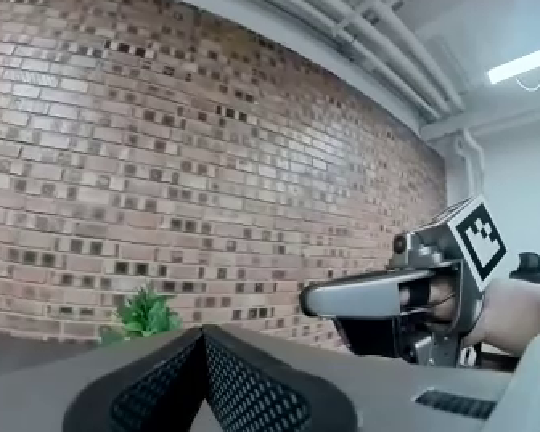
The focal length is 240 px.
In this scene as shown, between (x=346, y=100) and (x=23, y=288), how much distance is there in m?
2.02

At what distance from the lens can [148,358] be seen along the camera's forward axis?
0.221ft

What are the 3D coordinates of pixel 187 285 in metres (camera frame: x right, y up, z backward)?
(-0.309, -0.272, -0.881)

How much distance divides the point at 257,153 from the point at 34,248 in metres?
0.99

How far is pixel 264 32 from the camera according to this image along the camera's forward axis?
121.8 cm

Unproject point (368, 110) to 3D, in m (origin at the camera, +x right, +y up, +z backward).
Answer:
(0.787, 0.795, -1.795)

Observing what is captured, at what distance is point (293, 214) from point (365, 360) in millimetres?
1156

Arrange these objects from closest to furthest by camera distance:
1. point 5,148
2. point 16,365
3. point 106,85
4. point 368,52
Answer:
point 16,365 < point 5,148 < point 106,85 < point 368,52

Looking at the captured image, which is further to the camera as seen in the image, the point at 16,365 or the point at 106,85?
the point at 106,85

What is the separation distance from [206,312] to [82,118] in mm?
896

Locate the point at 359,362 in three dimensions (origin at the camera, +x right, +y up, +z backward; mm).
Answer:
(31, -47, -74)

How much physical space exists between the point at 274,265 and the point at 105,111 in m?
0.97

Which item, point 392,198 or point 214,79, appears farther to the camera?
point 392,198

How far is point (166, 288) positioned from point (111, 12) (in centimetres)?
122.8

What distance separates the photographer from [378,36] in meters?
1.33

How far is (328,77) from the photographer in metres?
1.53

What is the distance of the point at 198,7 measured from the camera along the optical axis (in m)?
0.97

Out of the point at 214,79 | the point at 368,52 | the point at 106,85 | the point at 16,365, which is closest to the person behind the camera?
the point at 16,365

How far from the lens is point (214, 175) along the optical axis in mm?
976

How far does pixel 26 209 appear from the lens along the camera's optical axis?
1.770ft

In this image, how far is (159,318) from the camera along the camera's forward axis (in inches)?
21.34

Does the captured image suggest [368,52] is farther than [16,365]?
Yes

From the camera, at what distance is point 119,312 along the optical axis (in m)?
0.50
